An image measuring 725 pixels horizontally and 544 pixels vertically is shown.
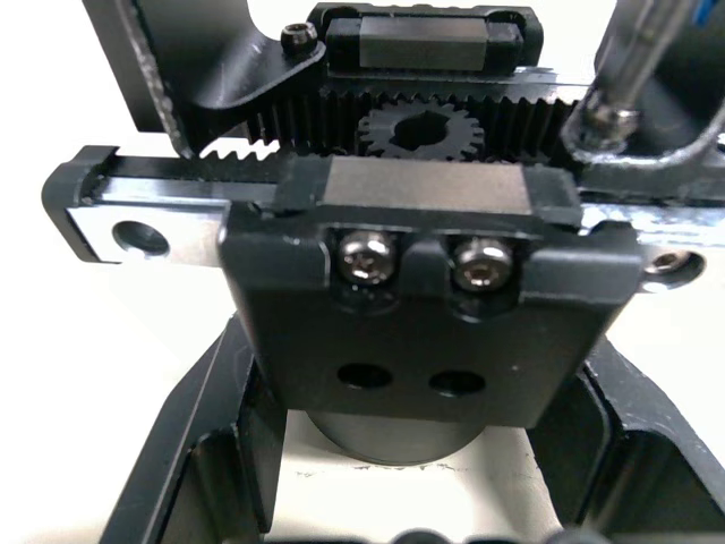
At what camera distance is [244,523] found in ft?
0.212

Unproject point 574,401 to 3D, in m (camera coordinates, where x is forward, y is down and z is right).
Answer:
(0.065, 0.019, 0.031)

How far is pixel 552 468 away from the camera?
0.230 ft

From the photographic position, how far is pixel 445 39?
0.063 meters

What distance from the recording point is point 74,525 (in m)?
0.082

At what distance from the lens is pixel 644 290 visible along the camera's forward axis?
0.051m

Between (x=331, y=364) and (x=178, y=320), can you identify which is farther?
(x=178, y=320)

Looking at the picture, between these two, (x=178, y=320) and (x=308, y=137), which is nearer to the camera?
(x=308, y=137)

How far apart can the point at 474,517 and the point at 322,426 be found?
3.2 cm

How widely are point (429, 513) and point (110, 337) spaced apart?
8.3 cm

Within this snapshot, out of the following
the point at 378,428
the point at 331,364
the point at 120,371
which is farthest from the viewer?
the point at 120,371

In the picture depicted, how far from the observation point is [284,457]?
0.089m

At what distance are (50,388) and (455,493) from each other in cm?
9.0

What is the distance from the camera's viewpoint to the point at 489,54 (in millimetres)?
64

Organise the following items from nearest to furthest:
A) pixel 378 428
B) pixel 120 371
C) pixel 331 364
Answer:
pixel 331 364 < pixel 378 428 < pixel 120 371

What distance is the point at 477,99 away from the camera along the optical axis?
60 millimetres

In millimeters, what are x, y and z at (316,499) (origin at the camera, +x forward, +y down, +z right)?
(84, 43, -9)

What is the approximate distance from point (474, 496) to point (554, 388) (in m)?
0.046

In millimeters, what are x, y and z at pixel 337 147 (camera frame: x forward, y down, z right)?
(66, -18, -4)

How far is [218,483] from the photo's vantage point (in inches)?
2.35

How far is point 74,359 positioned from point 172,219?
0.247 feet

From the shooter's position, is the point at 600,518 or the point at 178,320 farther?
the point at 178,320

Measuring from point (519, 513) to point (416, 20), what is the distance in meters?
0.086
